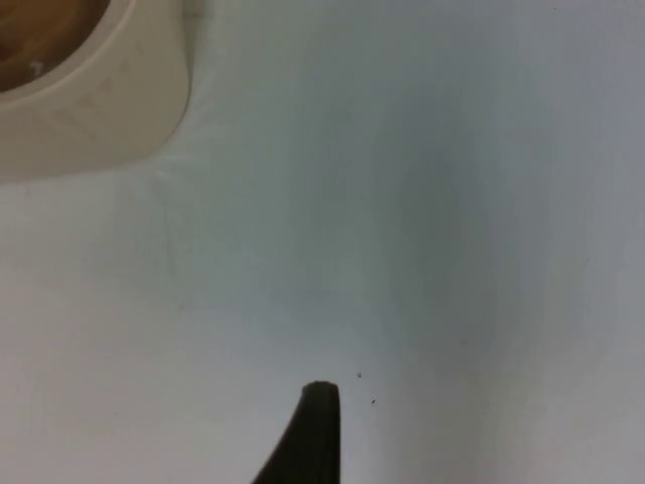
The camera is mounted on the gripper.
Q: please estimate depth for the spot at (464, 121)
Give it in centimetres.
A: I'd say 38.5 centimetres.
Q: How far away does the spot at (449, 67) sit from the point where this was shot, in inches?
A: Depth: 15.4 inches.
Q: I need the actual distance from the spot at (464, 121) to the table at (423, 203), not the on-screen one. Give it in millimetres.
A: Roughly 58 millimetres in a straight line.
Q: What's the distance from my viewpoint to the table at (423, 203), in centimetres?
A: The camera is 37.6 centimetres from the table at (423, 203).
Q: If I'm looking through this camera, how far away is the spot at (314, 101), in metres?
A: Somewhere near 0.391 metres.
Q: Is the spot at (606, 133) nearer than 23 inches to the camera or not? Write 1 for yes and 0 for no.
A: 1
